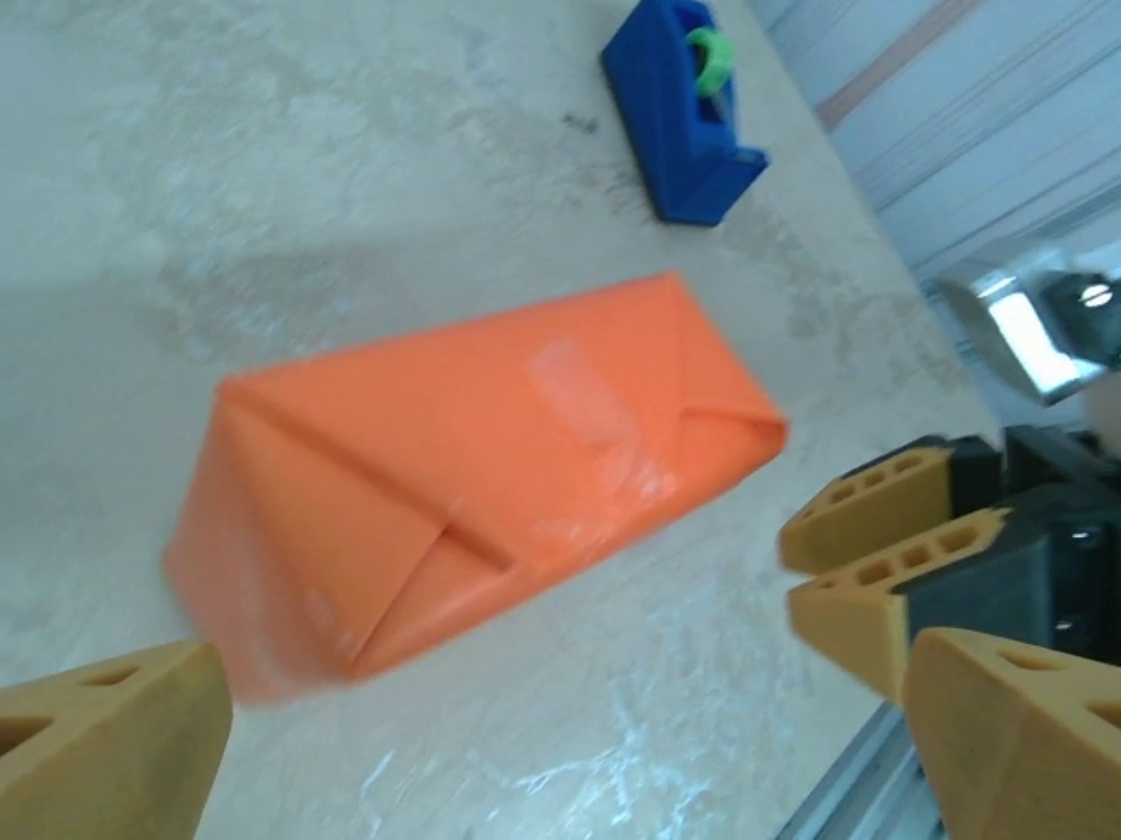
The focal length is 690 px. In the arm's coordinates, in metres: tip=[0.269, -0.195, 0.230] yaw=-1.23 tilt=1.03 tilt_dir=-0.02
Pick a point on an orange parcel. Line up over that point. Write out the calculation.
Orange parcel: pixel (394, 489)
Where the gripper would land: (273, 725)
Offset right in the image ≈ -0.010 m (measured in the arm's xy plane; from this camera angle, the point appears right of the landing spot)
Offset up in the image ≈ 0.042 m
Image right, in the arm's axes = (cos(yaw), sin(yaw)) = (cos(-1.23), sin(-1.23)) = (0.334, -0.942)
Image up, in the arm's axes = (-sin(yaw), cos(yaw)) = (0.942, 0.334)
Move = offset right * image right + offset up * image up = -0.010 * (0.334, -0.942) + 0.042 * (0.942, 0.334) = (0.036, 0.023) m
New position = tip + move = (0.269, -0.195) + (0.036, 0.023) = (0.305, -0.172) m
Distance to move = sqrt(0.036^2 + 0.023^2) = 0.043 m
Lined up already (within 0.02 m)? 0.043 >= 0.02, so no
